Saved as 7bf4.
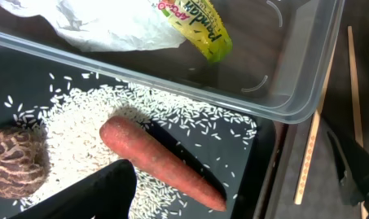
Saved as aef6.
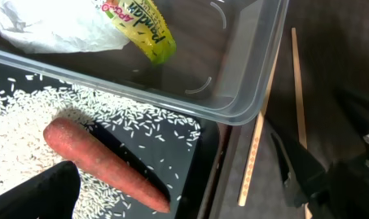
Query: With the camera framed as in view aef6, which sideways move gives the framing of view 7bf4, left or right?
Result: left
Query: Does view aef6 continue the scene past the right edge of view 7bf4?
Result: yes
